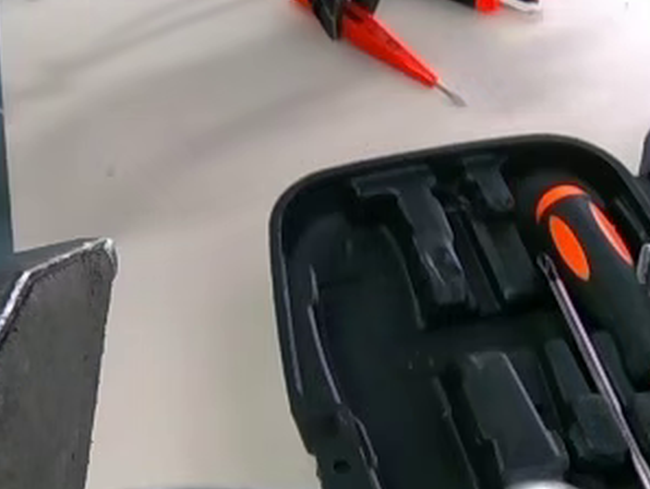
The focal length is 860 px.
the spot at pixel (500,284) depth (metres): 0.299
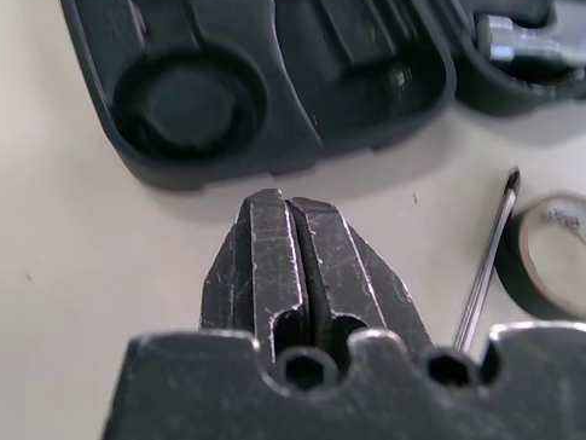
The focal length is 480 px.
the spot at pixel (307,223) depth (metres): 0.078
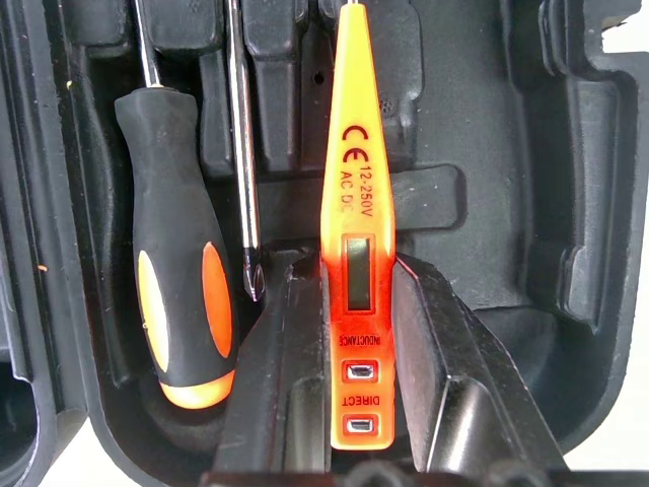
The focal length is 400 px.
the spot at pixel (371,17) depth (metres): 0.092
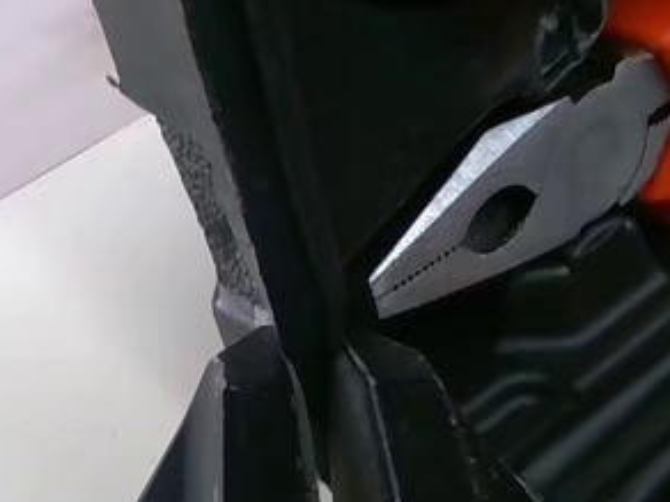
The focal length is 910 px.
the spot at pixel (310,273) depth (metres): 0.087
